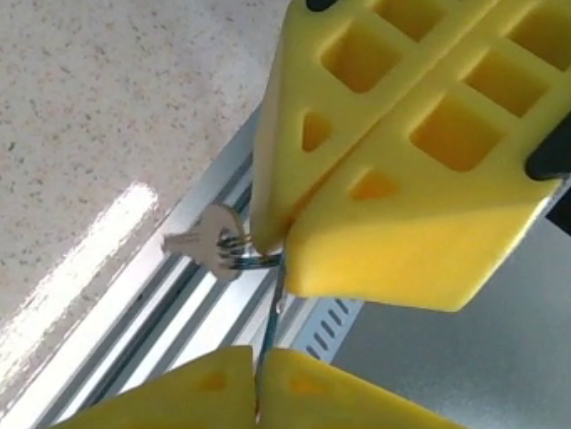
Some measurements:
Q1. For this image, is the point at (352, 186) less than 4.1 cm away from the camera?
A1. no

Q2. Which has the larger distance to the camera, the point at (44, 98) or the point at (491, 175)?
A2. the point at (44, 98)

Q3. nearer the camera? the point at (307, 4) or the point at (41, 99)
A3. the point at (307, 4)

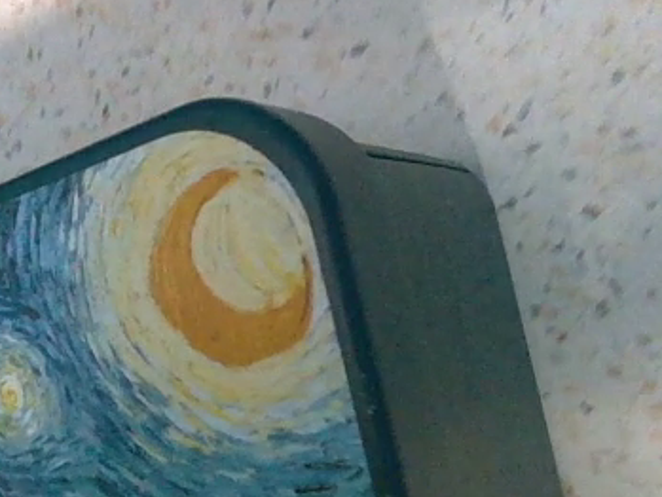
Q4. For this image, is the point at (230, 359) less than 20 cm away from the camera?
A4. yes

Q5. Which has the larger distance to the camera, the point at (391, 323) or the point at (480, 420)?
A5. the point at (480, 420)

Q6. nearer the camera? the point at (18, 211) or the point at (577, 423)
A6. the point at (18, 211)

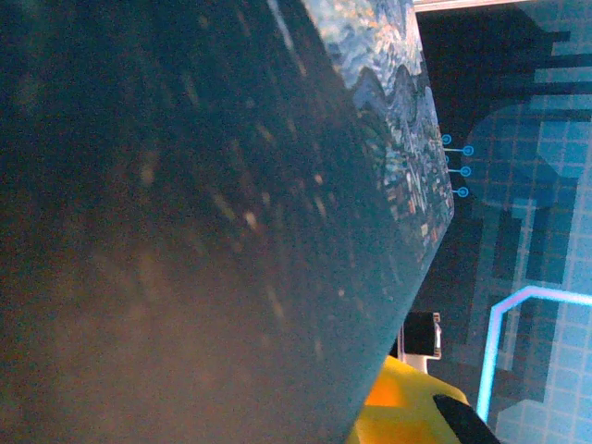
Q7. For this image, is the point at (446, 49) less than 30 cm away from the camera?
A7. no

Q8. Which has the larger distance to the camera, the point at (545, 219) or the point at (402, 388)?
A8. the point at (545, 219)

